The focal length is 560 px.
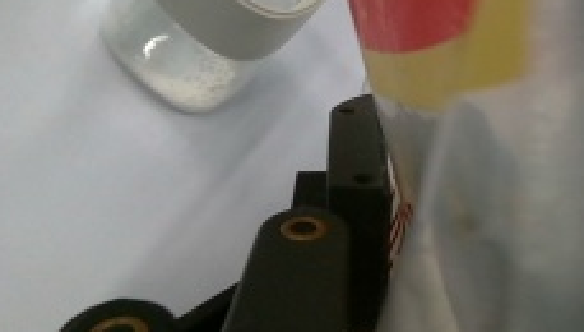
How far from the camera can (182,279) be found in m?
0.26

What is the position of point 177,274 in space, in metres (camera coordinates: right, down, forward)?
(-0.051, 0.049, 0.261)

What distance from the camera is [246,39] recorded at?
0.697 ft

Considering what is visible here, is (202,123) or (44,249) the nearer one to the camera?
(44,249)

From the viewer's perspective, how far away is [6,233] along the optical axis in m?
0.24

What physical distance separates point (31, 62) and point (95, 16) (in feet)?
0.13

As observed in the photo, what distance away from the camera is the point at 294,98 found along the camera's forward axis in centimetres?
31.4

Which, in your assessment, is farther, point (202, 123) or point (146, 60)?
point (202, 123)

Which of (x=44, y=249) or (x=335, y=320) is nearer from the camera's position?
(x=335, y=320)

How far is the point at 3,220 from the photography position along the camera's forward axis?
0.777ft

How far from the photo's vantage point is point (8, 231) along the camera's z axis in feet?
0.78

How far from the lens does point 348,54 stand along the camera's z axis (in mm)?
338

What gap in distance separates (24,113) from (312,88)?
0.15m

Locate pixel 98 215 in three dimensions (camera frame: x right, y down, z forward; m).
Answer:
(-0.084, 0.021, 0.253)

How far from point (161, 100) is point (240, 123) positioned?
42 millimetres

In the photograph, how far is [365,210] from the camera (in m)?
0.08

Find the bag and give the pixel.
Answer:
[496, 149]

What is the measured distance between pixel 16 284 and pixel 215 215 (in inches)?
3.41
